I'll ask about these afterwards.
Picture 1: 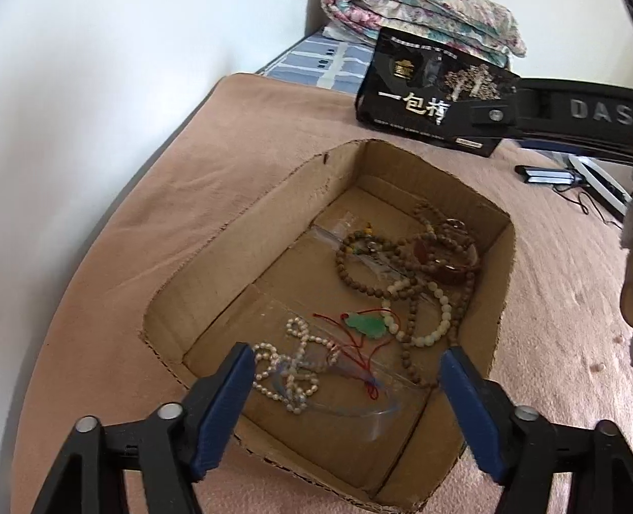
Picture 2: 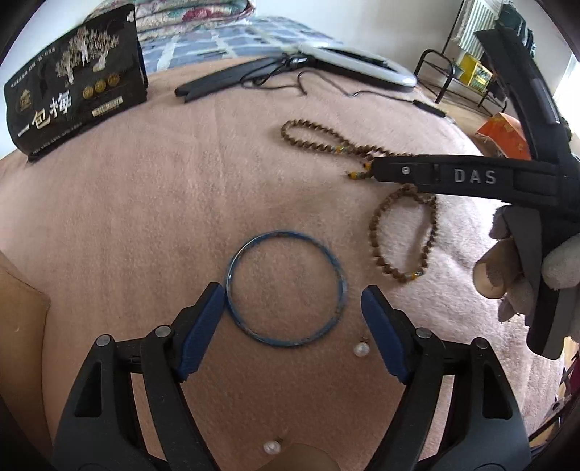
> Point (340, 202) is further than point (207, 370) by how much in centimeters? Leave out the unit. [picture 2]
6.6
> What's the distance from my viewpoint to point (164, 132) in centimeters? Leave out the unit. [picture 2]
18.2
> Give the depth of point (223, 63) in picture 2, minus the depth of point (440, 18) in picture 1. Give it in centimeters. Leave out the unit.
-49.4
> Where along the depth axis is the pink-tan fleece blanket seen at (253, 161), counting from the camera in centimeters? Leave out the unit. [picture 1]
33.9
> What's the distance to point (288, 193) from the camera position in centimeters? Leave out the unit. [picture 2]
15.8
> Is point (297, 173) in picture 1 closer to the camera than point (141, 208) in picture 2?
No.
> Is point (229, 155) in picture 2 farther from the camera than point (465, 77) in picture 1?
No.
